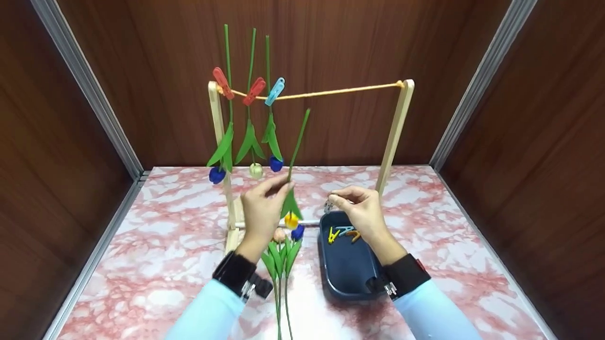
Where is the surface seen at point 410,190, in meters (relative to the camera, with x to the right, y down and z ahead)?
(0.411, 0.068, 0.908)

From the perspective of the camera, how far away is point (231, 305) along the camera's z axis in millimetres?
386

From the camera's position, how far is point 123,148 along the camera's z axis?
0.863m

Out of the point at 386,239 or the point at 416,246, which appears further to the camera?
the point at 416,246

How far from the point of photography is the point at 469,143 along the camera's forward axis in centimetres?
88.6

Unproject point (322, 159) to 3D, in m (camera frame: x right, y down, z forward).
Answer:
(0.102, -0.053, 1.007)

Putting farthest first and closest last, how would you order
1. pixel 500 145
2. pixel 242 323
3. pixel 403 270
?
pixel 500 145
pixel 242 323
pixel 403 270

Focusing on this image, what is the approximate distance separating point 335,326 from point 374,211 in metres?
0.302

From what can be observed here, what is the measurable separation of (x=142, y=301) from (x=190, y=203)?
30.6 centimetres

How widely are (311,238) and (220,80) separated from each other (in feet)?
1.647

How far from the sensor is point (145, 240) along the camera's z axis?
721 millimetres

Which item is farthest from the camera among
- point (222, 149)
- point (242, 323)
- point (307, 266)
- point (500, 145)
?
point (500, 145)

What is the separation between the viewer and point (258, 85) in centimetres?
45.9

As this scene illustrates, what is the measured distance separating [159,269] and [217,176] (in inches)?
13.12

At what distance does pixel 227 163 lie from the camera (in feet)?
1.781

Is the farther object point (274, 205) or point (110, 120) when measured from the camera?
point (110, 120)

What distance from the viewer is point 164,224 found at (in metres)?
0.763

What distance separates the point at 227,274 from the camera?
0.393 meters

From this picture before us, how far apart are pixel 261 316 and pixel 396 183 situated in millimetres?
647

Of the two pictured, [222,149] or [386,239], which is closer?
[386,239]

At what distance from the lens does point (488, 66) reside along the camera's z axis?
0.773 metres

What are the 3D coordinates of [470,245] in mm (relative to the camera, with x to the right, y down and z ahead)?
(519, 221, 748)

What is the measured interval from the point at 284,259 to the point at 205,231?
0.258 meters
